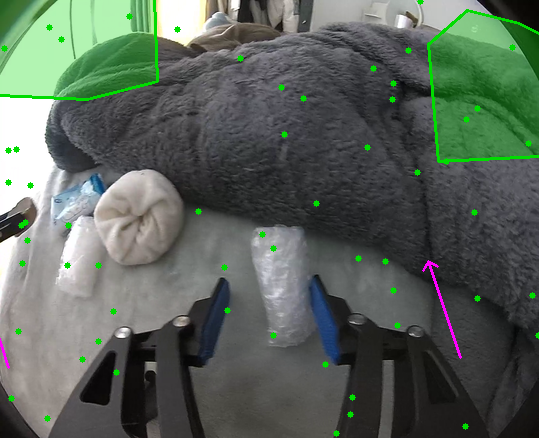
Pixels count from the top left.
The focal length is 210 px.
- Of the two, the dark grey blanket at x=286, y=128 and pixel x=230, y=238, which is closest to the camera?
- the dark grey blanket at x=286, y=128
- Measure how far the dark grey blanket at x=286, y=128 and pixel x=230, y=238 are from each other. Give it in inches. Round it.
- roughly 3in
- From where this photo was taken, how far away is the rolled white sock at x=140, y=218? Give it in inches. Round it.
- roughly 5in
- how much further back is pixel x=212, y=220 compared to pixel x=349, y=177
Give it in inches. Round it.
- roughly 2in
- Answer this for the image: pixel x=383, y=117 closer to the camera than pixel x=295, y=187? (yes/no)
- no
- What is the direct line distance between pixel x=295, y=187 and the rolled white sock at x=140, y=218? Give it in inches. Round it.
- roughly 4in
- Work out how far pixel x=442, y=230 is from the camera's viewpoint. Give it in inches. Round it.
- roughly 4in
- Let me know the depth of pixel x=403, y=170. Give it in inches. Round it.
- roughly 5in
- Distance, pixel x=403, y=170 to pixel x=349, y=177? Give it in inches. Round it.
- roughly 2in
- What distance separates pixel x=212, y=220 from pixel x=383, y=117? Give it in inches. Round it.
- roughly 7in
